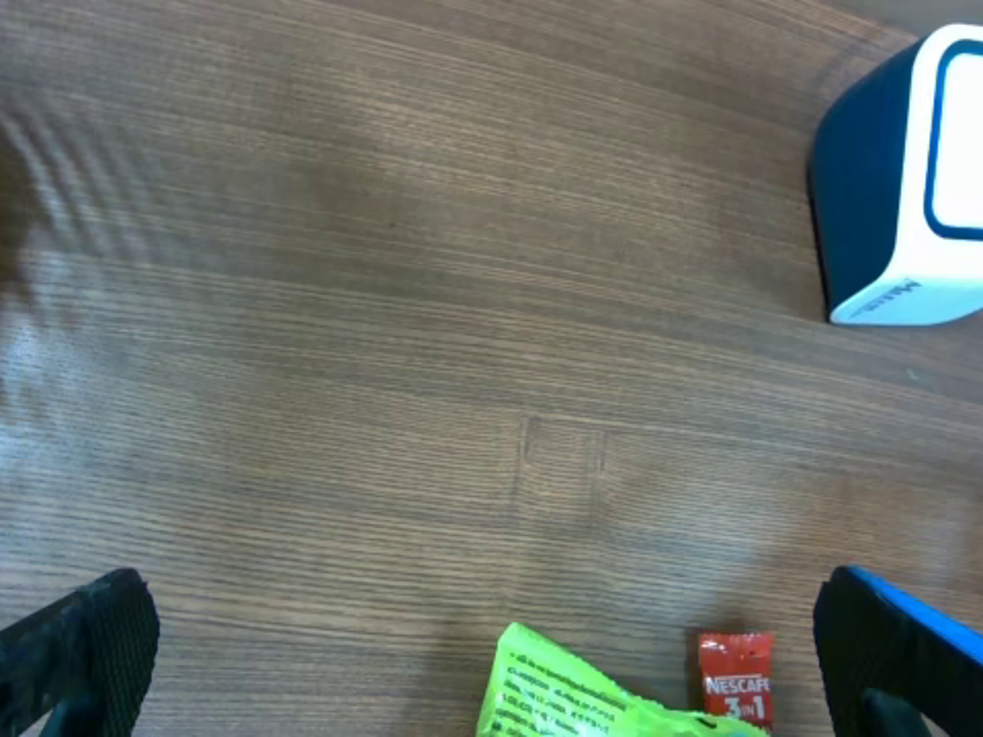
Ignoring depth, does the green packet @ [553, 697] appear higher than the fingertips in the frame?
No.
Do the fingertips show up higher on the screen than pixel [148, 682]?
Yes.
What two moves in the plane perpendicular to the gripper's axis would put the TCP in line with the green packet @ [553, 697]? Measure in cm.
To line the gripper up with the green packet @ [553, 697] in its own frame, it should move 2.4 centimetres to the right and 14.5 centimetres down.
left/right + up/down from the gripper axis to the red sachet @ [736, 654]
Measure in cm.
The sideways and vertical offset from the gripper's axis to the red sachet @ [736, 654] is 10.8 centimetres to the right and 16.6 centimetres down.
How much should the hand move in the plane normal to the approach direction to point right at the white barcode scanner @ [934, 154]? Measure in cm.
It's 19.6 centimetres to the right and 3.0 centimetres up.
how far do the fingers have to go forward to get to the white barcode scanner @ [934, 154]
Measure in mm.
232 millimetres.
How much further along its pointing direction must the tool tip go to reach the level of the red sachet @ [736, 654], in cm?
Looks like 13.4 centimetres.
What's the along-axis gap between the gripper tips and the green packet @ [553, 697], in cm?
Something like 9.6 centimetres.
